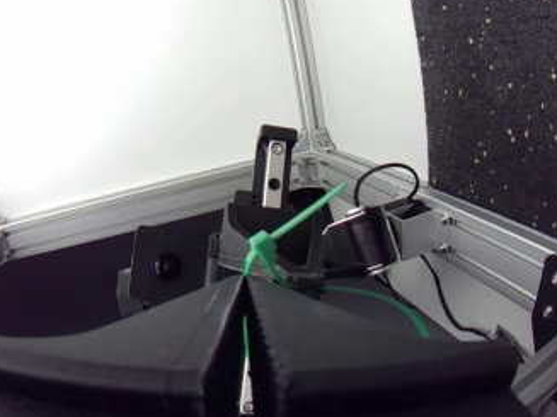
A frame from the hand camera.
What's the camera depth reading for the spot at (92, 271)? Use inches. Reply in plain English. 95.1 inches.
Please tell me the depth of the spot at (305, 108) as seen from the camera. Use inches. Reply in plain English. Roughly 31.6 inches.
Depth estimate for the spot at (540, 319), please. Use inches. Reply in plain English. Close to 12.6 inches.
How far into the scene is the spot at (155, 259), counting from the camera? Use inches. Reply in plain English. Its depth is about 8.3 inches.
I'm wondering how far the spot at (305, 108) is from the spot at (82, 203). Use inches. Reply in plain English. That's roughly 19.9 inches.
The spot at (46, 237) and the spot at (155, 259): distance? Use inches. Reply in plain English. Estimated: 24.6 inches.
